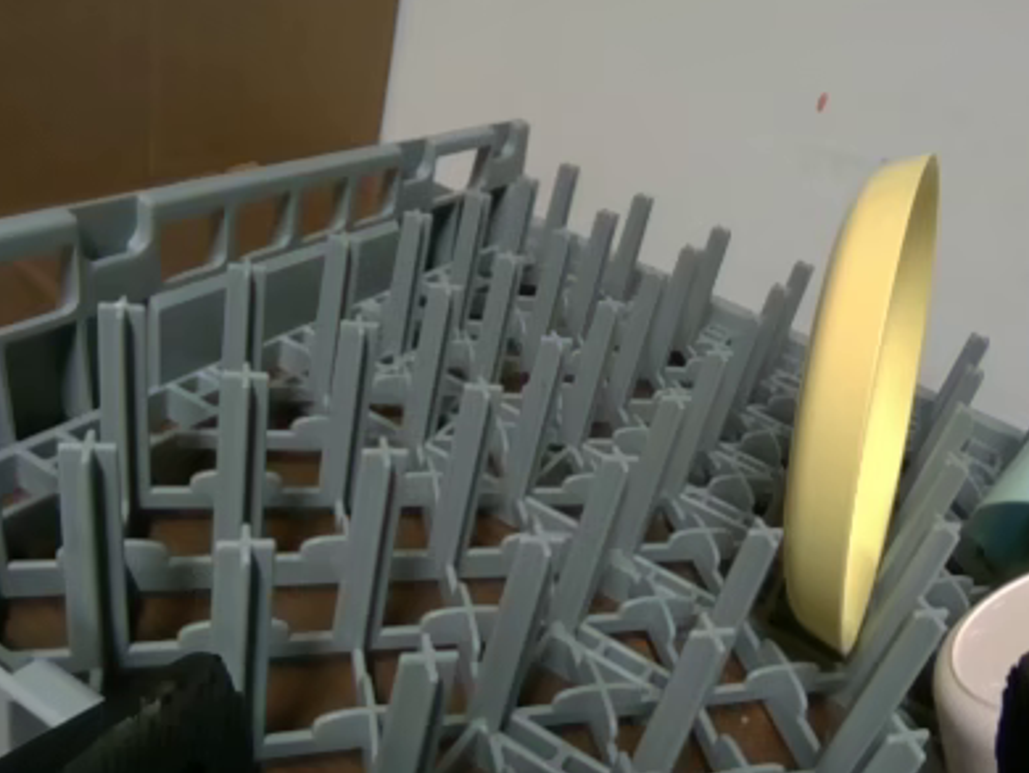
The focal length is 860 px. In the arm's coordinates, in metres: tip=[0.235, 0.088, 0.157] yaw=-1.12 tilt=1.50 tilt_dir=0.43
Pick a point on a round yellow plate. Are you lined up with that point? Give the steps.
Round yellow plate: pixel (877, 294)
Where the gripper would land, going straight down: below the image
Gap right in the image: about 0.079 m
Gap up in the image: about 0.162 m
Image right, in the arm's axes = (cos(yaw), sin(yaw)) = (cos(-1.12), sin(-1.12)) = (0.436, -0.900)
Image up, in the arm's axes = (-sin(yaw), cos(yaw)) = (0.900, 0.436)
Move = gap right * image right + gap up * image up = 0.079 * (0.436, -0.900) + 0.162 * (0.900, 0.436) = (0.180, 0.000) m
Target = tip + move = (0.235, 0.088) + (0.180, 0.000) = (0.415, 0.088) m
Distance to move = sqrt(0.180^2 + 0.000^2) = 0.180 m
Lined up (within 0.02 m)? 0.180 >= 0.02, so no
